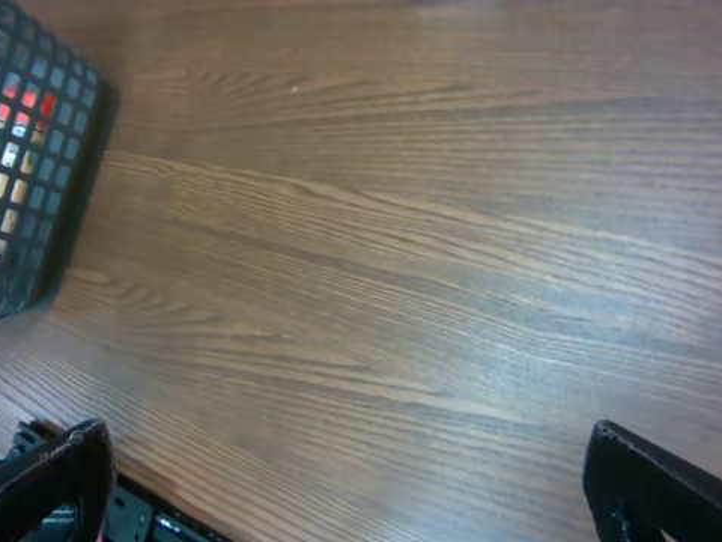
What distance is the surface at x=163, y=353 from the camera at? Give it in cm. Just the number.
55.2
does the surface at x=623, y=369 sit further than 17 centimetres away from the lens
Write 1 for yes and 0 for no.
1
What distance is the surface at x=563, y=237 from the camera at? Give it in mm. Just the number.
412
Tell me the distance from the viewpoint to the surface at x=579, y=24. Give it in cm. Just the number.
44.0
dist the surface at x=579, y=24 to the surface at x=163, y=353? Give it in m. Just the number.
0.539
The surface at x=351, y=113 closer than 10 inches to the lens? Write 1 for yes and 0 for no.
0
